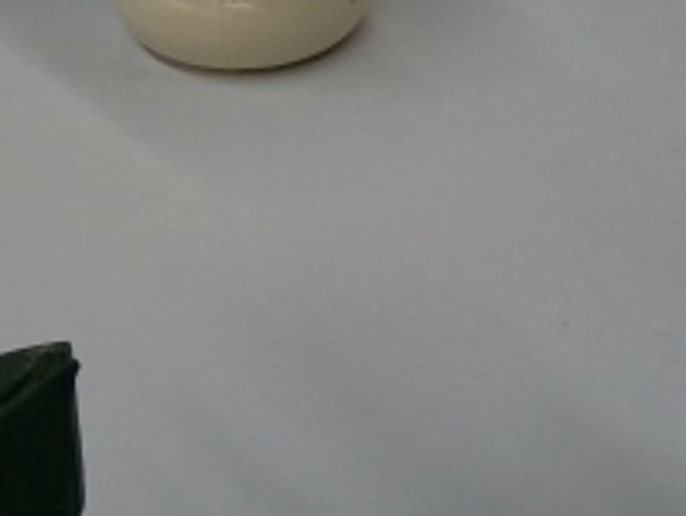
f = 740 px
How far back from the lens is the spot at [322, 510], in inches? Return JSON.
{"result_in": 6.4}
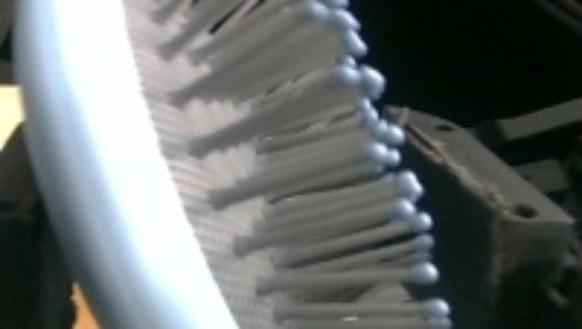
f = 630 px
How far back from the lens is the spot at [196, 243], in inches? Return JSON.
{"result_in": 3.5}
